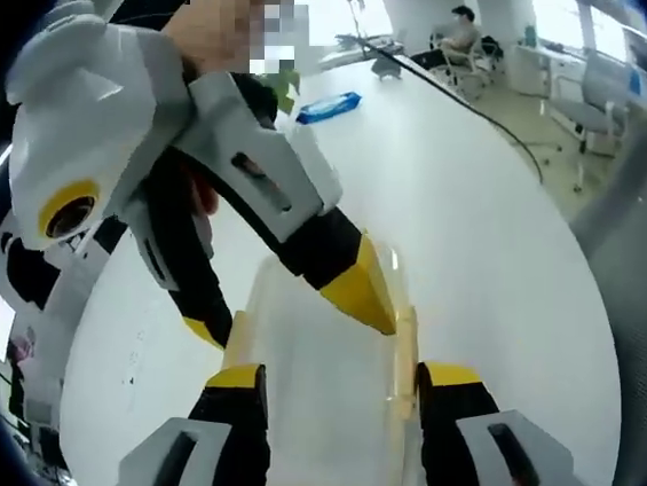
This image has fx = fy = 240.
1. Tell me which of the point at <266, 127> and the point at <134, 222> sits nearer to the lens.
the point at <266, 127>
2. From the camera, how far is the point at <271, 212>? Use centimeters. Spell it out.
eight centimetres
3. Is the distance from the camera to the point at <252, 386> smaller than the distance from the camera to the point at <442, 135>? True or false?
true
